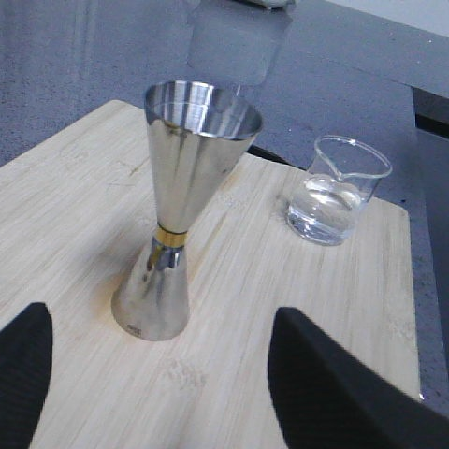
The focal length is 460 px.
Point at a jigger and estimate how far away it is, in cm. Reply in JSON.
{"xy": [190, 147], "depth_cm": 16.4}
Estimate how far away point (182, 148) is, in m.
0.17
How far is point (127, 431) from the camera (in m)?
0.19
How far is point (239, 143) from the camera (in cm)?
16.6
